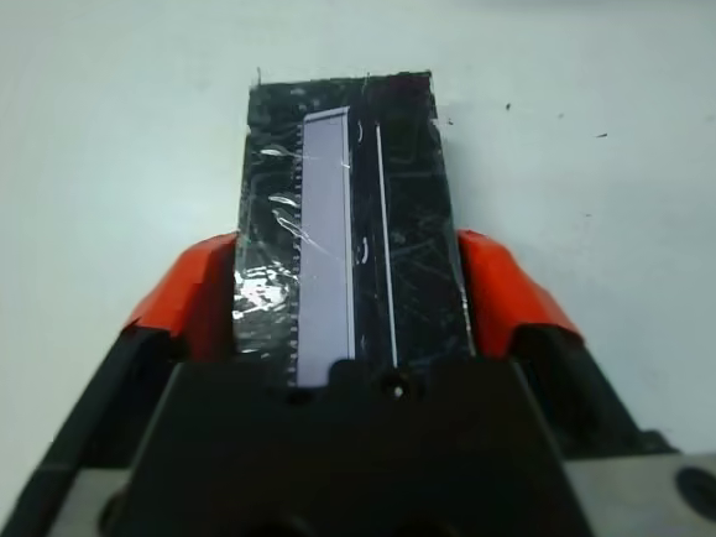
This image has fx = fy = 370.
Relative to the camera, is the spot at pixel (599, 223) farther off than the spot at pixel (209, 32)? no
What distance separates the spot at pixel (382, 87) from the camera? 123mm
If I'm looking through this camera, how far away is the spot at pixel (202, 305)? 89mm
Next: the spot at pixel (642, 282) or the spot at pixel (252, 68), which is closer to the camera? the spot at pixel (642, 282)
